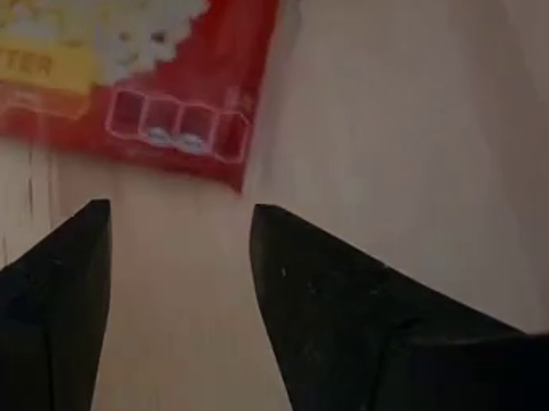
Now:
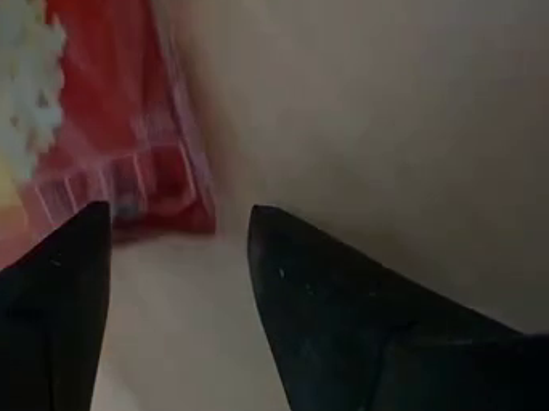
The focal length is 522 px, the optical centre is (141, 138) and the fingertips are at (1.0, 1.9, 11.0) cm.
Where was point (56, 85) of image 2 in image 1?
[180, 35]
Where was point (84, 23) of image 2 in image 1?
[223, 9]
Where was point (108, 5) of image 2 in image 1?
[246, 9]
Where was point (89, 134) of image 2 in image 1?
[187, 80]
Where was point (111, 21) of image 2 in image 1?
[242, 20]
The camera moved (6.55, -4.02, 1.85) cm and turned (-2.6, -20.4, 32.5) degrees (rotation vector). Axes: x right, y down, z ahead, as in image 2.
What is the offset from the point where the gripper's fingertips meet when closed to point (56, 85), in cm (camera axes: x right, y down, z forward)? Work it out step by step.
Same point in image 1: (180, 35)
Lens distortion: small
Corrected for the turn = (180, 35) rotated by (2.6, 20.4, -32.5) degrees = (294, -57)
Shift in x = 294 − 56 = 238 px
Pixels from centre = 294 − 141 = 153 px
Depth = (focal length × move right − pixels from centre × move ahead) / shift = (522 × 6.55 − 153 × 1.85) / 238 = (3419.1 − 283.05) / 238 = 3136.05 / 238 = 13.2 cm
Right of the camera = (x − centre x) × depth / focal length = (56 − 141) × 13.2 / 522 = -2.1 cm
Down from the camera = (y − centre y) × depth / focal length = (85 − 138) × 13.2 / 522 = -1.3 cm
Offset = (right, down, depth) − fingertips = (-2.1, -1.3, 13.2) − (1.0, 1.9, 11.0) = (-3.1, -3.2, 2.2) cm
Between the fingers? no
